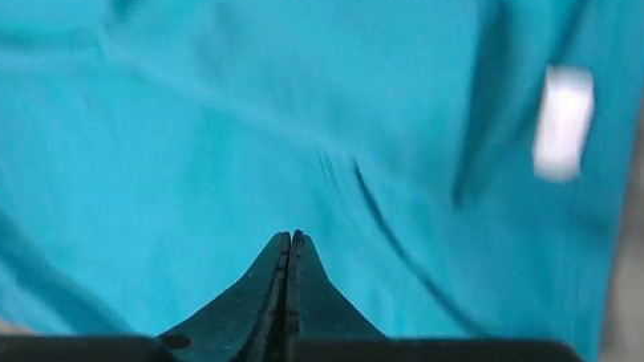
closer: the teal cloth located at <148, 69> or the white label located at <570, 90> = The white label.
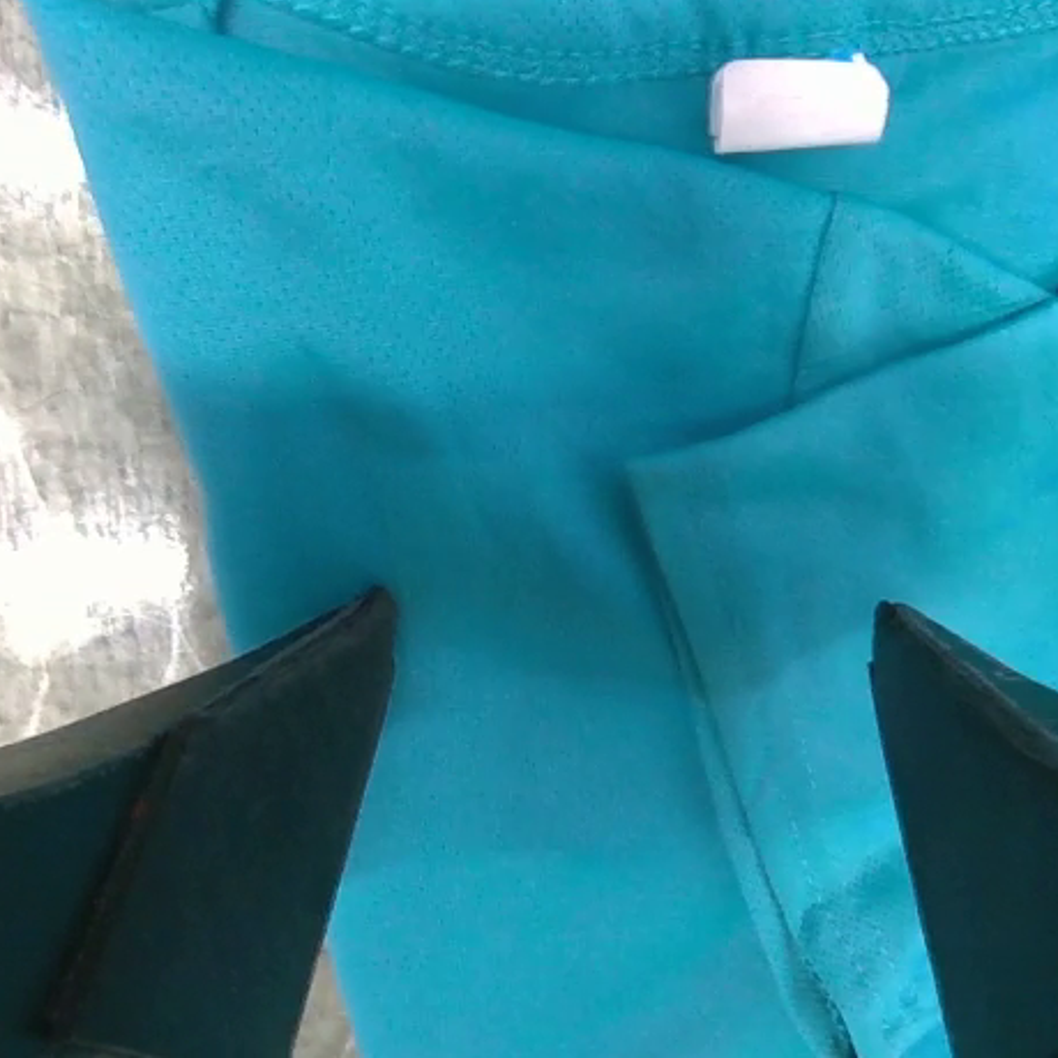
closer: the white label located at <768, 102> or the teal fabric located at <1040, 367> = The white label.
